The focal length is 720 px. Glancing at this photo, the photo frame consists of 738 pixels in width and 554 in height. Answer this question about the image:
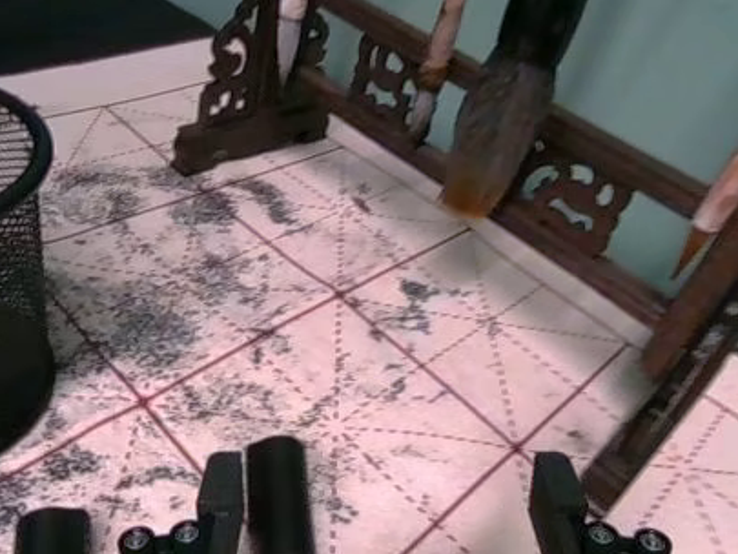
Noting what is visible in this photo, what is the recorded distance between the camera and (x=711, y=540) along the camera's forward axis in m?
0.266

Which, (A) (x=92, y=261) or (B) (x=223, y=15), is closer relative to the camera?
(A) (x=92, y=261)

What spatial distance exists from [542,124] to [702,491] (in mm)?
155

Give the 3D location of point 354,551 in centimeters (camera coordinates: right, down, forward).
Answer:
(-0.5, 8.8, 23.4)

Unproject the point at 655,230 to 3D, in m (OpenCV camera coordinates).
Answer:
(0.157, -0.026, 0.394)

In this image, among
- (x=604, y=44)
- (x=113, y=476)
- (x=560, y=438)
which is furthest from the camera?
(x=604, y=44)

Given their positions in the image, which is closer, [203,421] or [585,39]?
[203,421]

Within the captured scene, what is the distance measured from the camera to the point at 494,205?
0.289 meters

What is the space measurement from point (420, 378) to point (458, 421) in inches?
0.97

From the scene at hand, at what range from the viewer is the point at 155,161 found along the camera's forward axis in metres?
0.377

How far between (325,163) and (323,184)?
0.025 metres

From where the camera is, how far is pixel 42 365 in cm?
24.1

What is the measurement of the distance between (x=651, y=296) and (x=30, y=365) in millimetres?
222

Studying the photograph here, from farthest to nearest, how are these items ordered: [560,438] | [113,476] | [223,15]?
1. [223,15]
2. [560,438]
3. [113,476]

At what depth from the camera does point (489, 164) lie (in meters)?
0.269

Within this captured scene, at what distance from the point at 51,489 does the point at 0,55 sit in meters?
0.311

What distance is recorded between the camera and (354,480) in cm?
25.4

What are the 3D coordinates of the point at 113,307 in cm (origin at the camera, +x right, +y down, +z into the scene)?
(-10.4, 1.2, 29.1)

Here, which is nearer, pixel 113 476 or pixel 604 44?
pixel 113 476

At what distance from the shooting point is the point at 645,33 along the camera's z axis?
0.346 meters

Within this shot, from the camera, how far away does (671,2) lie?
333 millimetres

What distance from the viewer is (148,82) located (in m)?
0.440

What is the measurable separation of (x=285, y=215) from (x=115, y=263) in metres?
0.090
